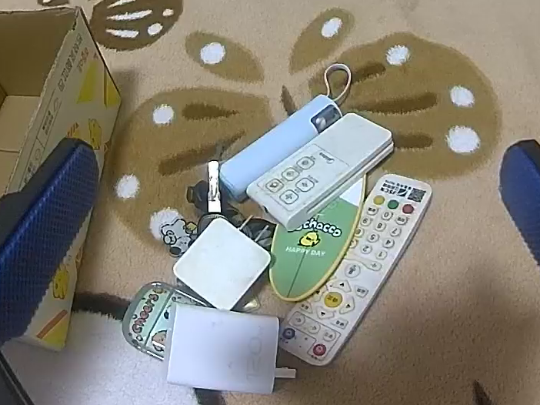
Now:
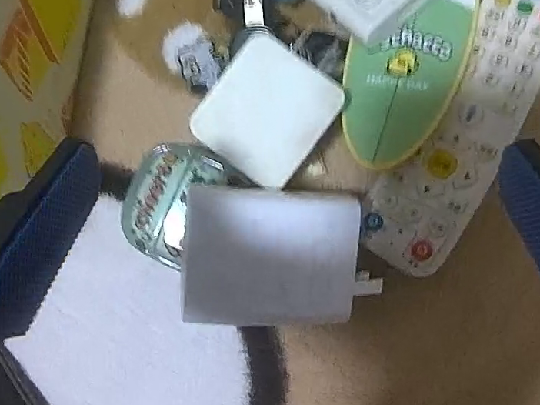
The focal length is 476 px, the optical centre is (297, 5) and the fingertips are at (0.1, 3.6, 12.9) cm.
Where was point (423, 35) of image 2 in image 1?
[323, 222]
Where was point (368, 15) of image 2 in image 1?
[288, 209]
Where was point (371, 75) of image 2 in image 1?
[289, 246]
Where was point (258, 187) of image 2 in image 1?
[214, 307]
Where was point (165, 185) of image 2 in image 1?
[154, 306]
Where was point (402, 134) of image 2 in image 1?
[307, 281]
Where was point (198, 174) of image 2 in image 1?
[176, 299]
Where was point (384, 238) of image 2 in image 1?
[295, 343]
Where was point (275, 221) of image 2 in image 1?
[226, 324]
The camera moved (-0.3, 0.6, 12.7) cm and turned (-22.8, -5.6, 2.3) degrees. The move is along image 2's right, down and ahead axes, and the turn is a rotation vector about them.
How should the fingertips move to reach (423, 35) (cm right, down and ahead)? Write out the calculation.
Match in image 1: (323, 222)
Lens distortion: large, but it has little effect on this depth
Corrected for the turn = (323, 222) rotated by (22.8, 5.6, -2.3) degrees = (371, 18)
Parallax in x = 371 - 423 = -52 px
Pixels from centre = 371 - 297 = 74 px
Depth = (focal length * move right - pixels from centre * move ahead) / parallax = (476 * (-0.3) - 74 * 12.7) / (-52) = (-142.8 - 939.8) / (-52) = -1082.6 / (-52) = 20.8 cm
Right of the camera = (x - centre x) * depth / focal length = (423 - 297) * 20.8 / 476 = 5.5 cm
Down from the camera = (y - centre y) * depth / focal length = (35 - 5) * 20.8 / 476 = 1.3 cm
Offset = (right, down, depth) - fingertips = (5.5, 1.3, 20.8) - (0.1, 3.6, 12.9) = (5.4, -2.3, 7.9) cm
Would closing now pinch that exact spot? no
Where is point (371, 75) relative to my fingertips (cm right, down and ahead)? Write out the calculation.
Match in image 1: (289, 246)
Lens distortion: too large to triangulate
Depth by eye ~ 19.6 cm
Right of the camera = (x - centre x) * depth / focal length = (371 - 297) * 19.6 / 476 = 3.0 cm
Down from the camera = (y - centre y) * depth / focal length = (75 - 5) * 19.6 / 476 = 2.9 cm
Offset = (right, down, depth) - fingertips = (3.0, 2.9, 19.6) - (0.1, 3.6, 12.9) = (2.9, -0.7, 6.7) cm
Would closing now pinch that exact spot? no
